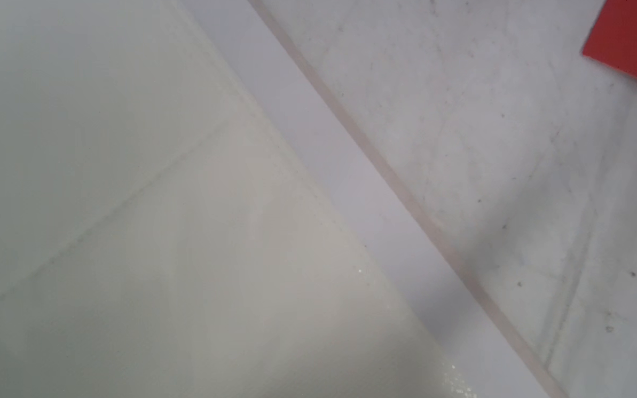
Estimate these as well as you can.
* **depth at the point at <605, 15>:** 11.9 cm
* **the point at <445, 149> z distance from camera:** 11.0 cm
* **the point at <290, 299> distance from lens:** 9.8 cm
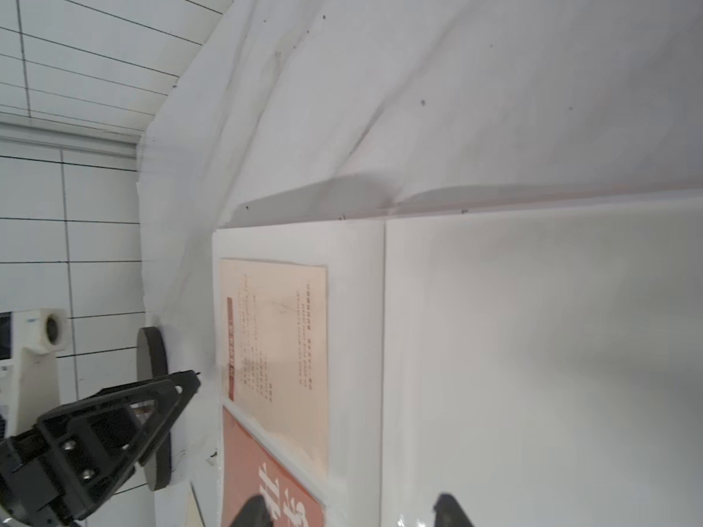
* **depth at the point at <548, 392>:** 11.8 cm
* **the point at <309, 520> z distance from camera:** 19.5 cm
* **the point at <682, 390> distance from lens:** 9.4 cm
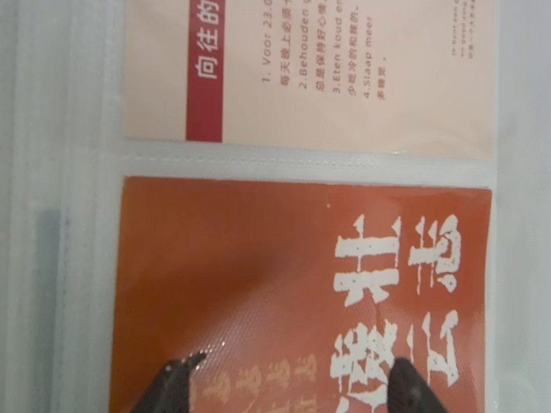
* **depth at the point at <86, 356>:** 10.0 cm
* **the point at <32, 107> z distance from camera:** 9.2 cm
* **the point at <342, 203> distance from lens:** 12.7 cm
